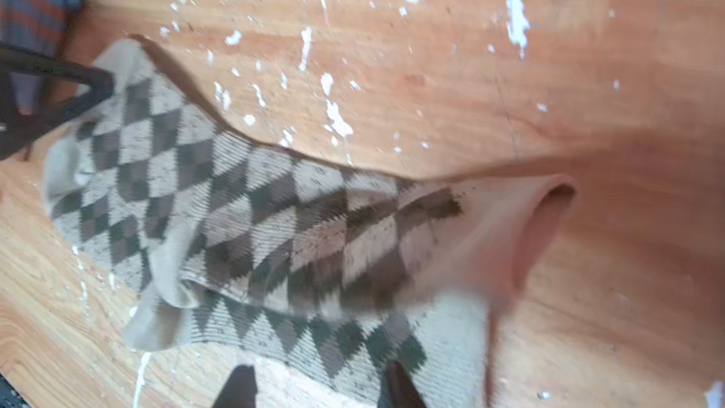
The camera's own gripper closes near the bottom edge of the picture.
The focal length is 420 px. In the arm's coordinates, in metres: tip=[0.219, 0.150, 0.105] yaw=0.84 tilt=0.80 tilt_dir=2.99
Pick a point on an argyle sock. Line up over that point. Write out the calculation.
Argyle sock: pixel (338, 270)
Where the gripper would land: (427, 321)
Gap right in the image ~ -0.039 m
Gap up in the image ~ 0.017 m
Image right, in the arm's axes = (cos(yaw), sin(yaw)) = (cos(0.84), sin(0.84)) = (0.667, 0.745)
Image up, in the arm's axes = (-sin(yaw), cos(yaw)) = (-0.745, 0.667)
Move = gap right * image right + gap up * image up = -0.039 * (0.667, 0.745) + 0.017 * (-0.745, 0.667) = (-0.039, -0.018) m
Target = tip + move = (0.219, 0.150) + (-0.039, -0.018) = (0.180, 0.132) m
Length of the move = sqrt((-0.039)**2 + (-0.018)**2) = 0.043 m
Lined up to begin with (within 0.02 m)? 0.043 >= 0.02, so no
